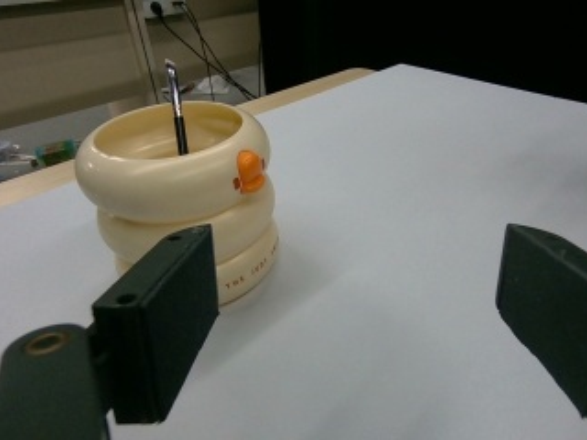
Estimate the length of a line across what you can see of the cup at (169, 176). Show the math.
Real size ≈ 12.7 cm
Edge pixels: (114, 118), (264, 276)
Size in pixels = √((264 − 114)² + (276 − 118)²) = 218 px
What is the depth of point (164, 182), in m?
0.185
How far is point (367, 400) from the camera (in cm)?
19.3
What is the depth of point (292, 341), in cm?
22.1
